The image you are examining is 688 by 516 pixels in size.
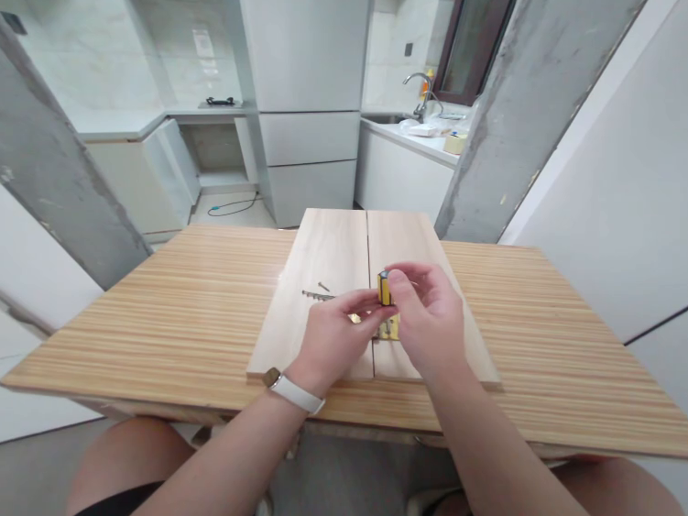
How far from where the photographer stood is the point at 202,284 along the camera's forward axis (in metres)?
0.535

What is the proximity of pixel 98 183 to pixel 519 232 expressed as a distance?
1.036 meters

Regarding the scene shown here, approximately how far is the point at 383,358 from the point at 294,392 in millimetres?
155

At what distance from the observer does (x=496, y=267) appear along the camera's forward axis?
0.642m

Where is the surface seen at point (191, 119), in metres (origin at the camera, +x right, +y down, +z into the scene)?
(-1.063, -1.289, 1.871)

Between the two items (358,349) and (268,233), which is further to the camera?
(268,233)

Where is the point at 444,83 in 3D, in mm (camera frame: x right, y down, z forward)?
(669, -1545, 1739)

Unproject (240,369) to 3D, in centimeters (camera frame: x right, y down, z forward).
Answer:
(-14.3, 20.0, 42.1)

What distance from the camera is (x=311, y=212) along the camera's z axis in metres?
0.766

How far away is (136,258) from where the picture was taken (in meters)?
0.691

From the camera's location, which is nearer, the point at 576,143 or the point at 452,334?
the point at 452,334

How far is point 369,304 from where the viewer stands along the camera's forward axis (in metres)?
0.371

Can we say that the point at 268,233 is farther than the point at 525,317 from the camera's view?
Yes

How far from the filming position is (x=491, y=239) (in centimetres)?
81.3

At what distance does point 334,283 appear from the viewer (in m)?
0.541

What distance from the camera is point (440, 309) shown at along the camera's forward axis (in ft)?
0.901

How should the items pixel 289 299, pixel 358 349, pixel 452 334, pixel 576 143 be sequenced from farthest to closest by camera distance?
pixel 576 143
pixel 289 299
pixel 358 349
pixel 452 334

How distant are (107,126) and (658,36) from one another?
2.376 metres

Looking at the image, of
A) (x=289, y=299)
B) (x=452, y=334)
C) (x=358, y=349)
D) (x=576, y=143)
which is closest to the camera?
(x=452, y=334)

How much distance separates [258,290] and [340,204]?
1.443m

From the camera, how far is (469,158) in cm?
78.4

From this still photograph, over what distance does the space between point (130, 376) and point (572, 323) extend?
0.695 meters

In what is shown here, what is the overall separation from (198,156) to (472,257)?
2.546 m
